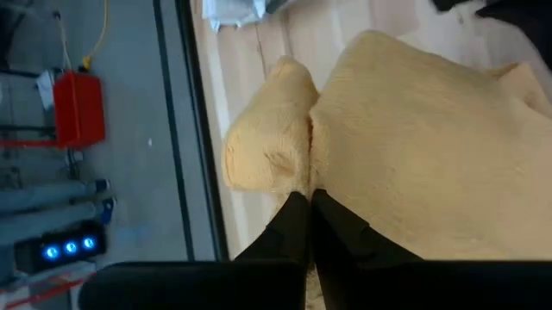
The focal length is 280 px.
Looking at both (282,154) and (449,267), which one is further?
(282,154)

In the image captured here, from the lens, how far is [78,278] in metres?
2.330

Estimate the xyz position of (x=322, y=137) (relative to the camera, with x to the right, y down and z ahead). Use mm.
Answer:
(18, -9, 118)

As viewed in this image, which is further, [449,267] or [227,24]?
[227,24]

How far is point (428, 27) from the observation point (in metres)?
0.331

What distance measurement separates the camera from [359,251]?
0.199ft

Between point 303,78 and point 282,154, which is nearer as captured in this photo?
point 282,154

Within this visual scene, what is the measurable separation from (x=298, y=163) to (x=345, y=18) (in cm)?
36.2

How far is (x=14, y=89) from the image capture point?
98.78 inches

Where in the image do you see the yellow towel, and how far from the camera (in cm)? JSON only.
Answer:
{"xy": [304, 176], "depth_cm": 10.8}

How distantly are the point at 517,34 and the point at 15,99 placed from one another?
347.2cm

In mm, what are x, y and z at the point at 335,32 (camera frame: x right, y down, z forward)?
(83, -185, 408)

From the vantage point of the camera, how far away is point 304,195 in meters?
0.101

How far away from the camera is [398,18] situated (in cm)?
35.2

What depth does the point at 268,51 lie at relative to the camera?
0.487 m

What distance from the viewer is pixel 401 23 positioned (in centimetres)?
35.0

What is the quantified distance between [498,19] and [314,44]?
0.226 metres

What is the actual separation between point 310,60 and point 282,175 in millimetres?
361
